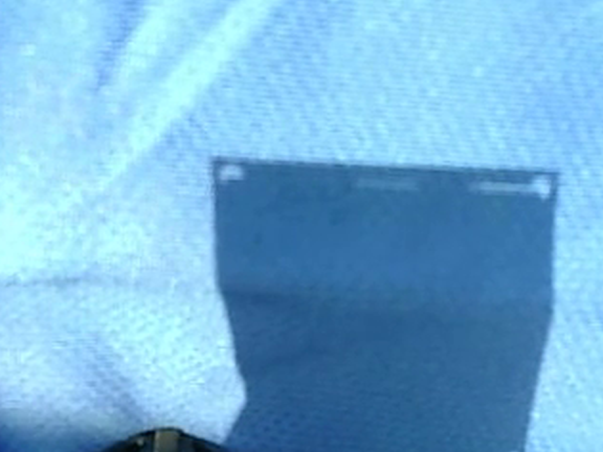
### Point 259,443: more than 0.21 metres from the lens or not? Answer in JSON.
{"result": false}

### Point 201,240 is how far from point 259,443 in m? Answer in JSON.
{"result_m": 0.031}

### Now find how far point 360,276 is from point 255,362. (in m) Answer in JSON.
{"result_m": 0.019}

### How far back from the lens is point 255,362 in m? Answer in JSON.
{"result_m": 0.123}

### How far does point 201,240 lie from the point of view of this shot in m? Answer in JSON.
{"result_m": 0.118}

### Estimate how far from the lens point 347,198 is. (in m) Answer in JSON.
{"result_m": 0.122}

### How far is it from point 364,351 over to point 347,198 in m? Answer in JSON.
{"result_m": 0.022}

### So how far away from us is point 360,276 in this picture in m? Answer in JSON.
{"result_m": 0.122}

